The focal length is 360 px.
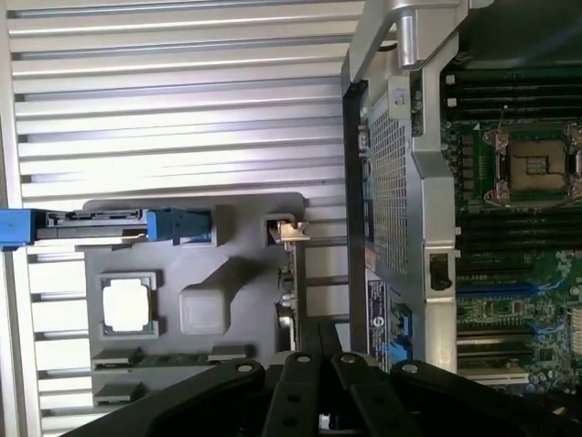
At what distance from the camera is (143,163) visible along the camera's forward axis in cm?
35.8

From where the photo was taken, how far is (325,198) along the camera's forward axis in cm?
35.7

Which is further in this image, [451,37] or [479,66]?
[479,66]

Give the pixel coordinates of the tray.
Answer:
(236, 273)

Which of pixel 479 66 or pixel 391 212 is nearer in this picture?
pixel 391 212

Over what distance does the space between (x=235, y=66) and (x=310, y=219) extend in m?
0.17

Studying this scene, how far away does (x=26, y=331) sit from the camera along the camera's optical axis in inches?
14.17

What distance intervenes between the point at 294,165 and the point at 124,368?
0.25m

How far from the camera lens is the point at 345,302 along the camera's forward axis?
0.36m

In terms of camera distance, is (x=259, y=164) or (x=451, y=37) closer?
(x=451, y=37)

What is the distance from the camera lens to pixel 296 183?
1.173 feet

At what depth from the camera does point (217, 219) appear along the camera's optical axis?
323mm

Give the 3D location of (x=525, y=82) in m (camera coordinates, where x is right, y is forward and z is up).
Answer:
(0.219, 0.335, 0.127)

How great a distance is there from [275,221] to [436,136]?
15.7cm

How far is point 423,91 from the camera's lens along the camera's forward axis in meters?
0.20

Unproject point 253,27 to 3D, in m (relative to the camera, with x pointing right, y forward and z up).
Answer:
(-0.036, 0.353, 0.187)

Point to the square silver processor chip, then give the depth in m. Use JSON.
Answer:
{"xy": [126, 307], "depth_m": 0.340}

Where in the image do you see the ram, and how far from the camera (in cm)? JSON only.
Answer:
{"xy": [173, 359], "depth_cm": 34.9}

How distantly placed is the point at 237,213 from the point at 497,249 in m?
0.25

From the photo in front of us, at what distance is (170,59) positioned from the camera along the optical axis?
0.35m
